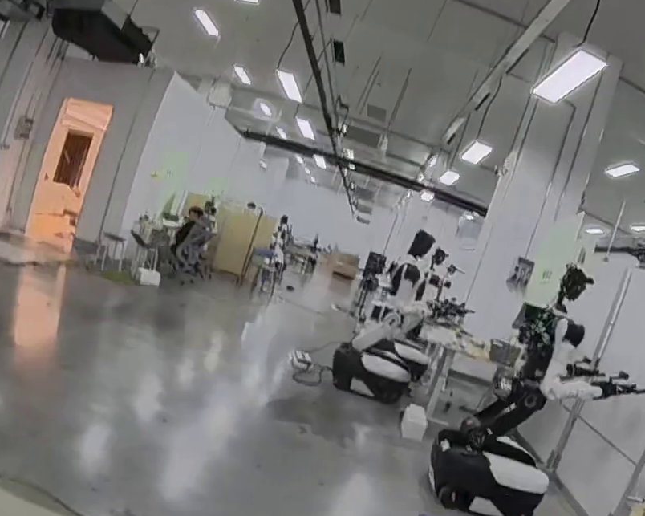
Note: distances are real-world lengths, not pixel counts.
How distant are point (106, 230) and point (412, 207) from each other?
4.691 meters

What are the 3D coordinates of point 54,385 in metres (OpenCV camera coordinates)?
(-1.673, 0.661, 2.459)

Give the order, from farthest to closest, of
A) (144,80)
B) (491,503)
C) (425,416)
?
1. (144,80)
2. (425,416)
3. (491,503)

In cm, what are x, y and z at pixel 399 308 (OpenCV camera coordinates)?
(67.1, 43.6, 392.2)

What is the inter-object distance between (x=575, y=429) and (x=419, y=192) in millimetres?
4923

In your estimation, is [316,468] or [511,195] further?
[511,195]

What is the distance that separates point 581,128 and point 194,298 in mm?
5701

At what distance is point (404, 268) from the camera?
3.935 meters

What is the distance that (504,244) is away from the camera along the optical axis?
226.22 inches

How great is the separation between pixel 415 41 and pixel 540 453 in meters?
6.090

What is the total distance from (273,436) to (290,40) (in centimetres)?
608.2

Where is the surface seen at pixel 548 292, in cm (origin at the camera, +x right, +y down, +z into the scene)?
(131.8, 17.0, 245.3)

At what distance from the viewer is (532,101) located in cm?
593.5

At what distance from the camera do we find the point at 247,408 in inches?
118.86

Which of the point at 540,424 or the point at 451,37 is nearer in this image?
the point at 540,424

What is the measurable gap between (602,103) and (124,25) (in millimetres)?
6965

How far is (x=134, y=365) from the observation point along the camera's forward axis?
3205 millimetres

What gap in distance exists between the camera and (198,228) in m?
6.681

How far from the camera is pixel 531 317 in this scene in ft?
7.870

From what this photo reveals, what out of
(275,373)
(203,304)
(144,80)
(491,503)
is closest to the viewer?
(491,503)

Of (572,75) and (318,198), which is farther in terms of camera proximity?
(318,198)

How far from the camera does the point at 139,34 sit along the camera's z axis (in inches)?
255.16

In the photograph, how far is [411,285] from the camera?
3.975m
